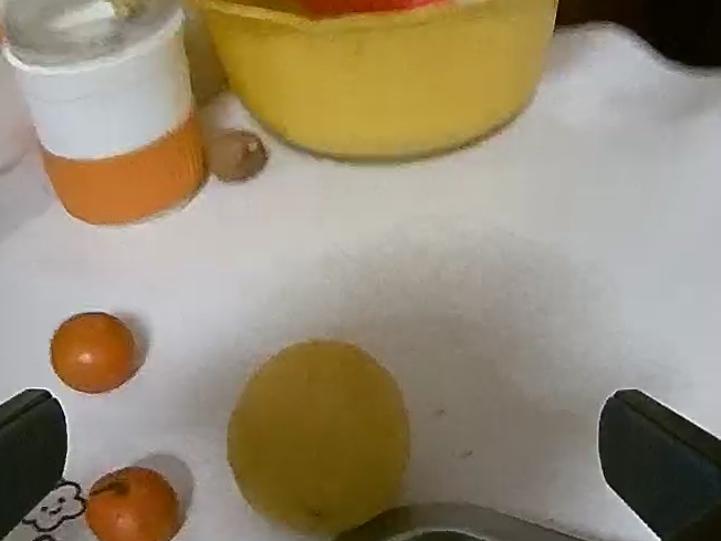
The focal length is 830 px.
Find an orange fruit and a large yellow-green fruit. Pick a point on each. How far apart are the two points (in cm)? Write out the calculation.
Orange fruit: at (135, 511), depth ≈ 23.4 cm
Large yellow-green fruit: at (320, 422), depth ≈ 22.4 cm
Difference in the image plane ≈ 6.5 cm
Depth difference = 23.4 - 22.4 = 1.0 cm
Total distance = √(difference in the image plane² + depth difference²) = √(6.5² + 1.0²) = 6.6 cm
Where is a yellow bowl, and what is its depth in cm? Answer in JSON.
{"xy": [418, 82], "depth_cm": 34.8}
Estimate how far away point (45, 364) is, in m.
0.316
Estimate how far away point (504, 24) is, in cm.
33.8
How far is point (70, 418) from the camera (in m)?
0.291
